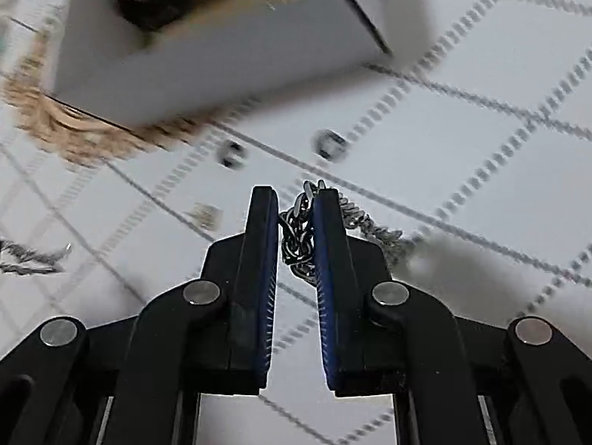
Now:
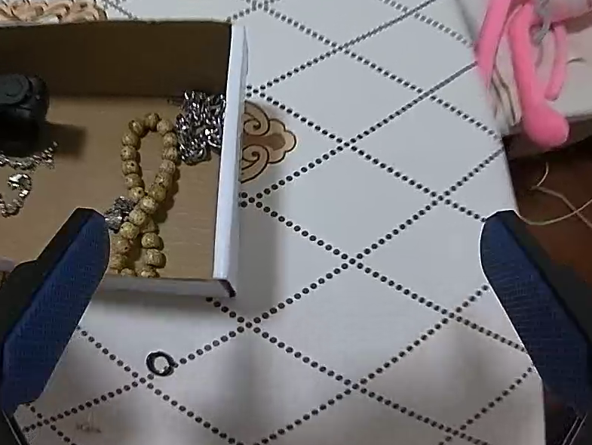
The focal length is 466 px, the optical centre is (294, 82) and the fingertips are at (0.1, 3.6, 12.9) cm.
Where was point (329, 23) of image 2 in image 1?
out of view
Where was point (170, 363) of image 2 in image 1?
[339, 142]
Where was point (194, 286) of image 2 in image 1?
[333, 36]
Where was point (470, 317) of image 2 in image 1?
out of view
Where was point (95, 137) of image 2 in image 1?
out of view
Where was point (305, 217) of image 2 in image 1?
out of view
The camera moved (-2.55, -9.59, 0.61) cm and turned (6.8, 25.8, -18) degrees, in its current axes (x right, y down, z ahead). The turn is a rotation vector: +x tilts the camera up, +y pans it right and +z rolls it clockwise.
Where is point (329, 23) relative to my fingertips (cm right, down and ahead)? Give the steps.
In image 1: out of view, so can't triangulate
Depth ≈ 31.6 cm
Right of the camera = (x - centre x) × depth / focal length = (329 - 294) × 31.6 / 466 = 2.4 cm
Down from the camera = (y - centre y) × depth / focal length = (23 - 82) × 31.6 / 466 = -4.0 cm
From the fingertips = (right, down, depth) - fingertips = (2.4, -4.0, 31.6) - (0.1, 3.6, 12.9) = (2.3, -7.6, 18.7) cm
Between the fingers? no
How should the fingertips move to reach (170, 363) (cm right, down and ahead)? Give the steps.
In image 1: (339, 142)
Lens distortion: too large to triangulate
Depth ≈ 19.7 cm
Right of the camera ≈ -6.2 cm
Down from the camera ≈ 14.1 cm
From the fingertips = (right, down, depth) - fingertips = (-6.2, 14.1, 19.7) - (0.1, 3.6, 12.9) = (-6.3, 10.5, 6.8) cm
Between the fingers? no
